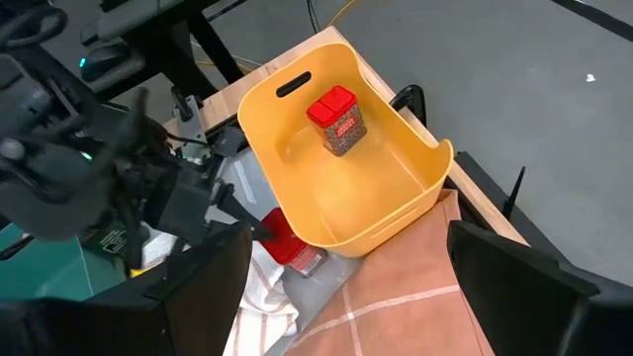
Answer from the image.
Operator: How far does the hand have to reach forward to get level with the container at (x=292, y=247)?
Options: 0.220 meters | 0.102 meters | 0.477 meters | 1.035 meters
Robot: 0.220 meters
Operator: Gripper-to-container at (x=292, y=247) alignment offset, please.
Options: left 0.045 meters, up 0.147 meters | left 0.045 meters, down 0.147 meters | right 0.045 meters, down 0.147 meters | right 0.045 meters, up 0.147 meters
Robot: left 0.045 meters, down 0.147 meters
